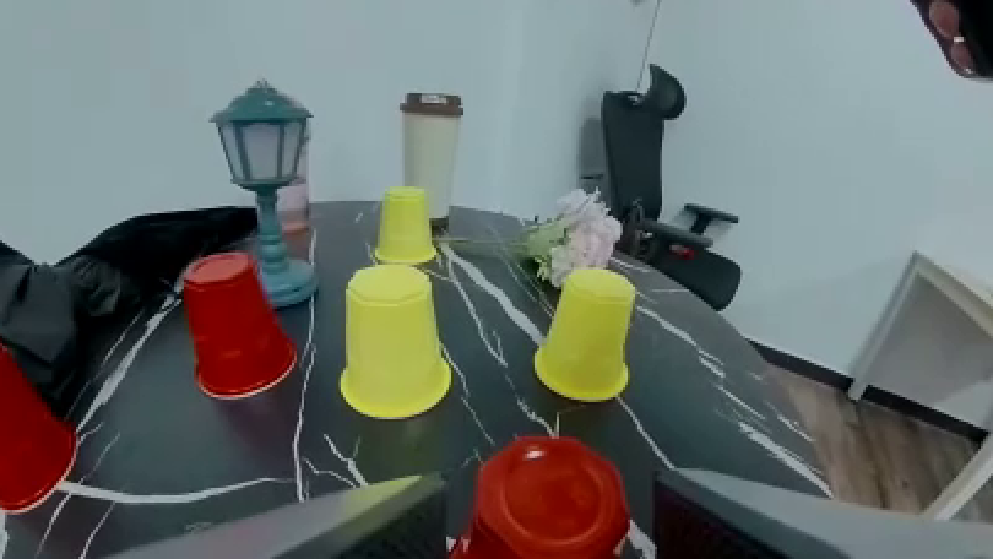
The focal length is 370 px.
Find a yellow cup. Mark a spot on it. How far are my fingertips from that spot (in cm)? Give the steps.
Where the fingertips would meet: at (571, 465), depth ≈ 11.0 cm
Yellow cup: at (398, 371), depth ≈ 20.8 cm
Forward = object depth - fingertip depth = 20.8 - 11.0 = 9.8 cm
Right of the fingertips ≈ -9.5 cm
Down from the fingertips ≈ -0.8 cm
Distance = √(forward² + right² + down²) = √(9.8² + (-9.5)² + (-0.8)²) = 13.7 cm
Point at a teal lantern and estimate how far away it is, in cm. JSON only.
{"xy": [261, 128], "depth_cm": 22.7}
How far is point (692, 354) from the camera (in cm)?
32.9
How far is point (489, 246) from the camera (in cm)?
49.8
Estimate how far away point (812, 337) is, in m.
1.51
